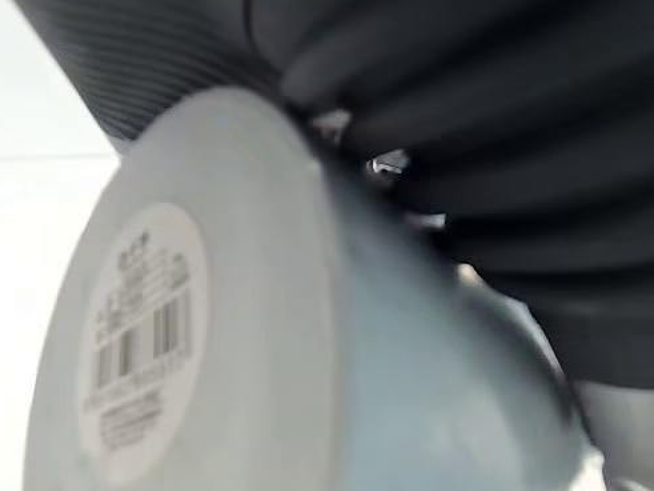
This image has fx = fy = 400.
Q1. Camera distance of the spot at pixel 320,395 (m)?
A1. 0.054 meters.

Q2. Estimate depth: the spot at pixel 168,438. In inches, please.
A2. 2.7 inches.

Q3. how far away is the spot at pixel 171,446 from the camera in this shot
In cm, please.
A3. 6.8 centimeters.

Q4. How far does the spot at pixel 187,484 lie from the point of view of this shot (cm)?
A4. 6.5 centimeters.

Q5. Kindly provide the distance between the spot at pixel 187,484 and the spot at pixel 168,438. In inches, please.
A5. 0.3 inches.

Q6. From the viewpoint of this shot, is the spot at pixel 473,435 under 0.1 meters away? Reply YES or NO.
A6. YES.

